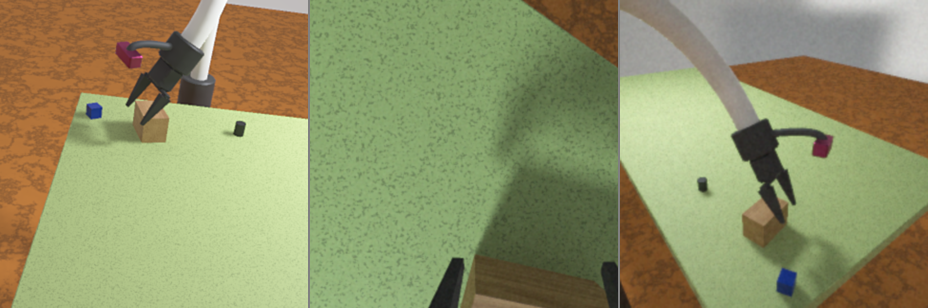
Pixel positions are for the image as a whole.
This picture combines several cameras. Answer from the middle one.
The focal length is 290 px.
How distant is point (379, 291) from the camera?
17.5 cm

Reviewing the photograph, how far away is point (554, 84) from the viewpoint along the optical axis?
0.582ft

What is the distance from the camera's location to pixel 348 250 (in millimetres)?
177

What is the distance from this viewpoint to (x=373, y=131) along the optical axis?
7.08 inches

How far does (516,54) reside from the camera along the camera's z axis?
0.179 m

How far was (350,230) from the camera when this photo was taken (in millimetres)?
177

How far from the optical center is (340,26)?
183mm

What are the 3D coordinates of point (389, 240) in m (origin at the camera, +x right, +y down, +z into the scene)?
(-0.042, 0.051, 0.176)

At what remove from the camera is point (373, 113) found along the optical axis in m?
0.180

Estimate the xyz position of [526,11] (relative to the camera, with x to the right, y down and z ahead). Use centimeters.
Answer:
(4.0, -8.7, 18.0)

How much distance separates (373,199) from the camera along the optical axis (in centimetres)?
17.8

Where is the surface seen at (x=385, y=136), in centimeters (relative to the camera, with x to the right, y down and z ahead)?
(-4.4, -0.9, 17.9)
